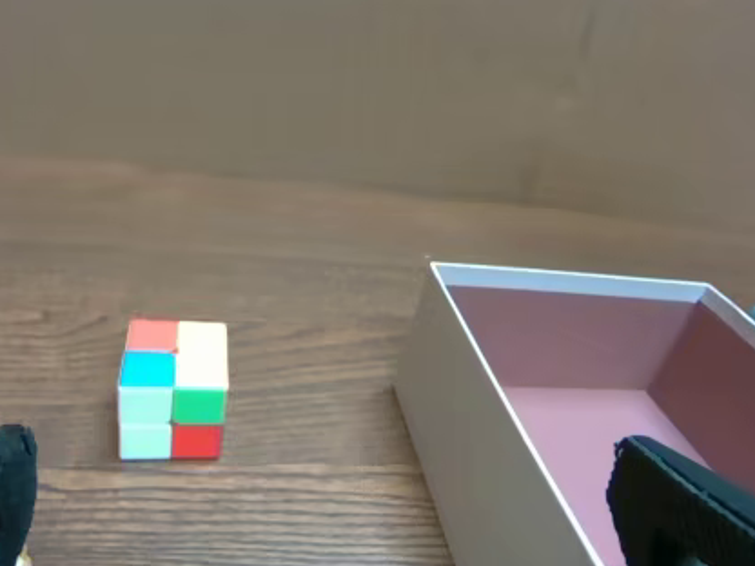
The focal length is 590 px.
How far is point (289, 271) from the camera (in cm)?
46.8
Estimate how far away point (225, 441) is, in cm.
31.1
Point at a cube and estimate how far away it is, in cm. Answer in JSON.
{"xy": [173, 370], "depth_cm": 27.7}
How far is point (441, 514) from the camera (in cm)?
28.7
